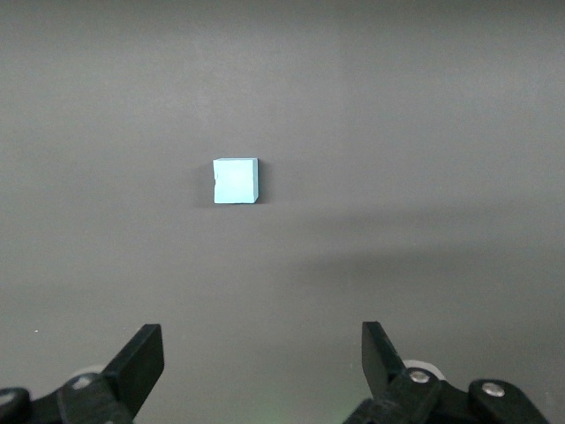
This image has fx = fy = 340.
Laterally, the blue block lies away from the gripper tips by 6.1 centimeters left.
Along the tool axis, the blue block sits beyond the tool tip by 33.5 centimeters.
